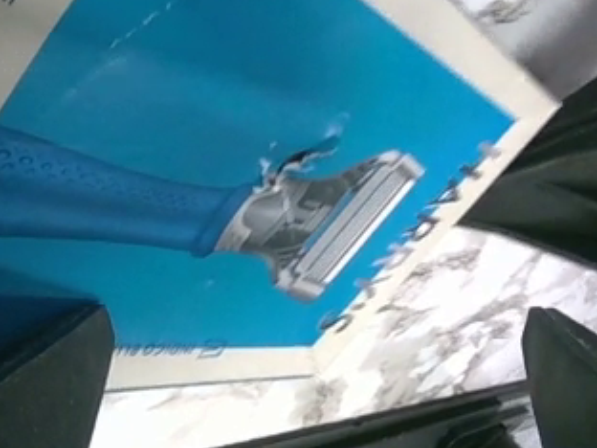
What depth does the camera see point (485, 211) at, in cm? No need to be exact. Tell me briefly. From where the picture was taken, point (485, 211) is about 24 cm away.
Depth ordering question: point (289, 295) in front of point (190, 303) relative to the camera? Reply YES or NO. NO
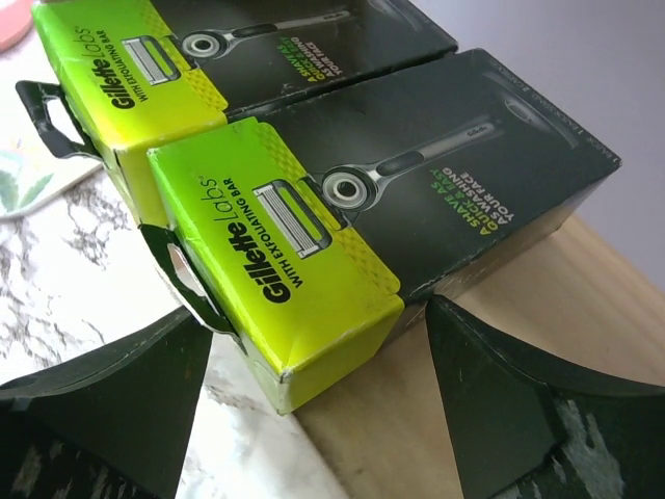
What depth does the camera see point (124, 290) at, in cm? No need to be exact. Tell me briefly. From where the picture was taken, point (124, 290) is about 39 cm away.
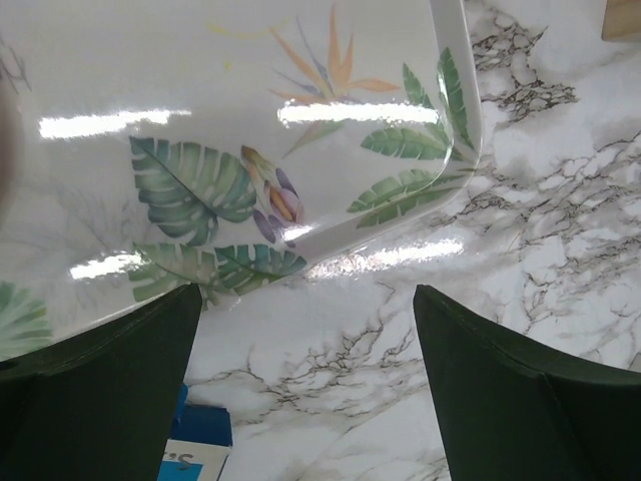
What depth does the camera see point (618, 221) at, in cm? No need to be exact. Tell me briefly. From where the picture was taken, point (618, 221) is about 32 cm away.
